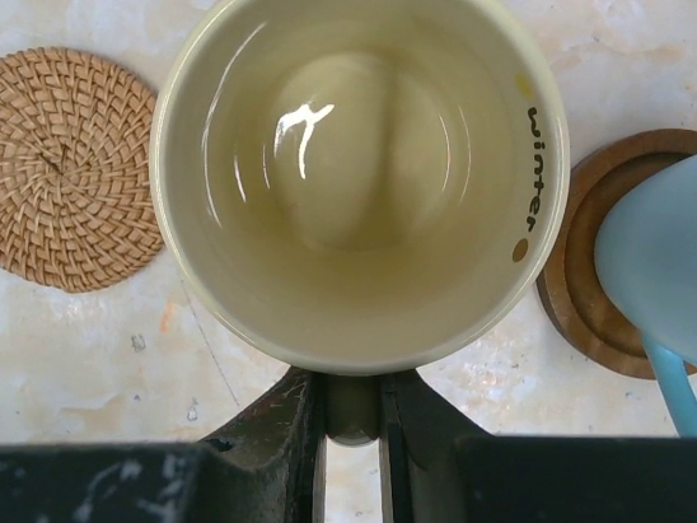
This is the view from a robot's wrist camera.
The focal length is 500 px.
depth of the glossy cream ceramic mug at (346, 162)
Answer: about 0.131 m
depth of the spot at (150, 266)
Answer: about 0.219 m
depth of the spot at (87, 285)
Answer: about 0.214 m
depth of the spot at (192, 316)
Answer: about 0.220 m
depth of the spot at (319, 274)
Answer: about 0.124 m
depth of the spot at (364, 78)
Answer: about 0.126 m
